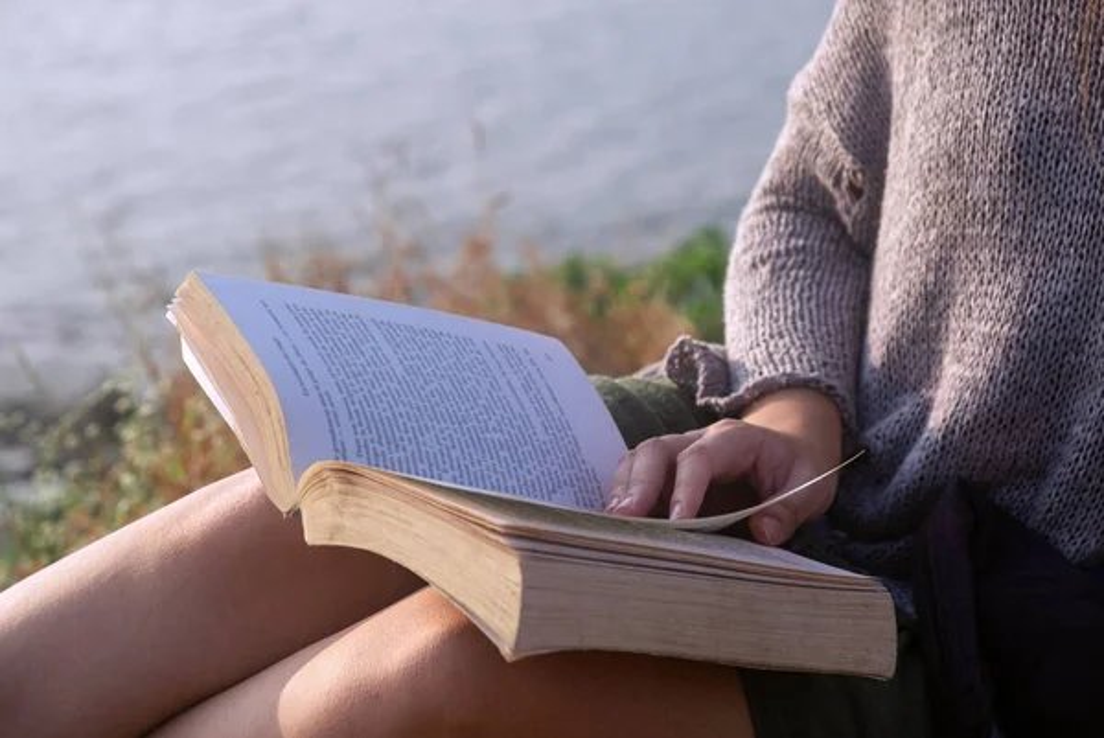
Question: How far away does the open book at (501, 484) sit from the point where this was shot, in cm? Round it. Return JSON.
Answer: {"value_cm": 72}

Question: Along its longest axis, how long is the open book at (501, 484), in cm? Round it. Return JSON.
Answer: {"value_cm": 25}

